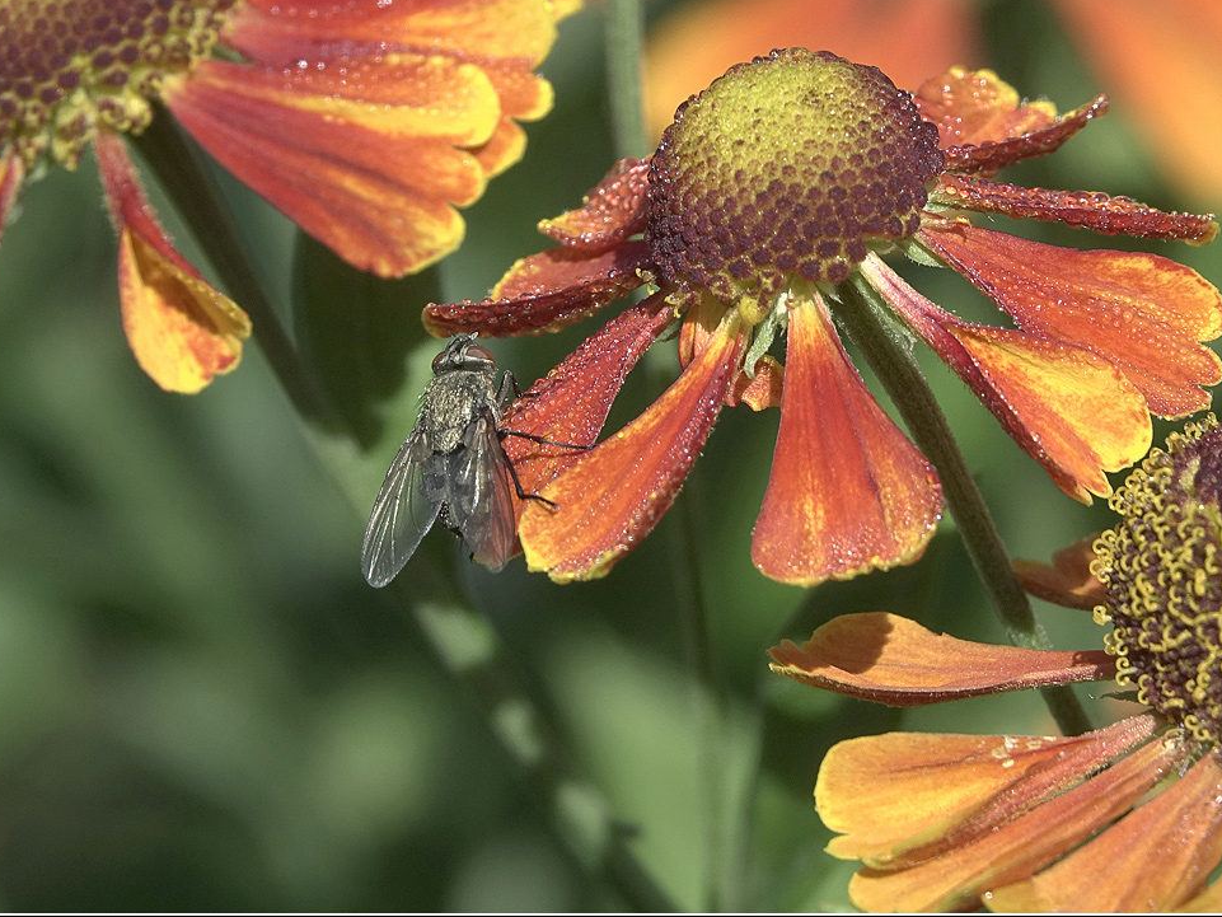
**What's the actual width across the green stem @ [422, 575]?**
0.3 cm

**The orange petal @ [923, 661] is how far from the camera?
A) 80.2 cm
B) 15.2 cm
C) 26.5 cm
D) 46.1 cm**
B

**If I'm looking through this camera, how far away is the gray fly?
A) 4.2 cm
B) 8.1 cm
C) 15.6 cm
D) 30.2 cm**
C

